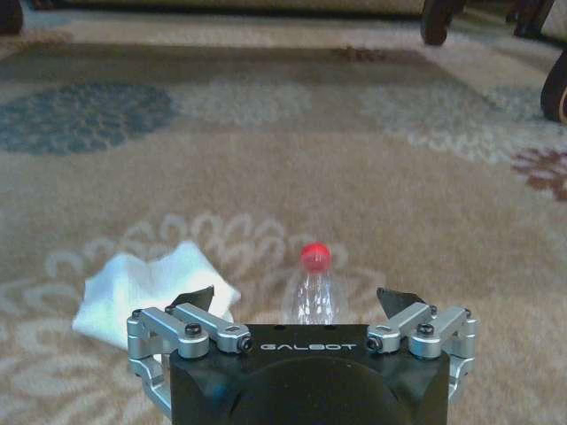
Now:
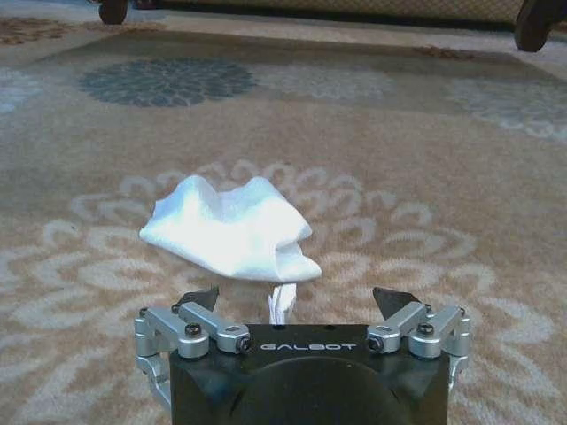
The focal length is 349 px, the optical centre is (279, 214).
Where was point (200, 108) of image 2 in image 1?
[121, 151]
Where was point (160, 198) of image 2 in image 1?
[90, 276]
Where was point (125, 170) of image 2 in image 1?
[48, 244]
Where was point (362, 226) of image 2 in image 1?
[286, 278]
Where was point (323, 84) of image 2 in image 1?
[245, 105]
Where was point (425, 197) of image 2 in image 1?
[342, 236]
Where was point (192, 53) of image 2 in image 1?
[106, 74]
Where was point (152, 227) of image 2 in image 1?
[85, 315]
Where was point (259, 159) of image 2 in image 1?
[186, 212]
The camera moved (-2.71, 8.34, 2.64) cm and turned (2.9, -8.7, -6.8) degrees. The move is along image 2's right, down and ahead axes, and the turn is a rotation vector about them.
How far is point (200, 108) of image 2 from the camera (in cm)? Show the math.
In image 1: (121, 151)
Lens distortion: small
Corrected for the turn = (121, 151) rotated by (-2.9, 8.7, 6.8) degrees = (189, 158)
Disparity in y = 158 - 108 = 50 px
Pixels from centre = 158 - 214 = -56 px
Depth = (focal length * move down - pixels from centre * move ahead) / disparity = (349 * 8.34 - (-56) * 2.64) / 50 = (2910.66 - (-147.84)) / 50 = 3058.5 / 50 = 61.2 cm
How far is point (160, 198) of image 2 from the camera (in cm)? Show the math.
In image 1: (90, 276)
Lens distortion: small
Corrected for the turn = (90, 276) rotated by (-2.9, 8.7, 6.8) degrees = (146, 271)
Disparity in y = 271 - 198 = 73 px
Pixels from centre = 271 - 214 = 57 px
Depth = (focal length * move down - pixels from centre * move ahead) / disparity = (349 * 8.34 - 57 * 2.64) / 73 = (2910.66 - 150.48) / 73 = 2760.18 / 73 = 37.8 cm
